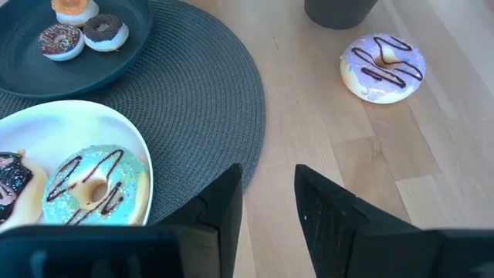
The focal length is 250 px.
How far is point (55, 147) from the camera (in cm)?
25.0
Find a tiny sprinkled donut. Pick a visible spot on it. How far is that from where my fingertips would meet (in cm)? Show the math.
Where the fingertips would meet: pixel (270, 181), depth ~ 10.9 cm
Tiny sprinkled donut: pixel (60, 39), depth ~ 29.0 cm
Ahead = object depth - fingertip depth = 29.0 - 10.9 = 18.1 cm
Right of the fingertips ~ -22.8 cm
Down from the fingertips ~ -13.5 cm
Straight-line distance = sqrt(ahead**2 + right**2 + down**2) = sqrt(18.1**2 + (-22.8)**2 + (-13.5)**2) = 32.1 cm
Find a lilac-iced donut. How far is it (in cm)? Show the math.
Position in the image: (381, 62)
Edge pixels: (346, 48), (417, 89)
Size in pixels = sqrt((417 - 346)**2 + (89 - 48)**2) = 82 px
True size ~ 8.0 cm
Depth = focal length * true size / size in pixels = 250 * 8.0 / 82 = 24.4 cm
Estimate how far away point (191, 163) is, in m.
0.245
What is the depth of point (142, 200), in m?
0.205
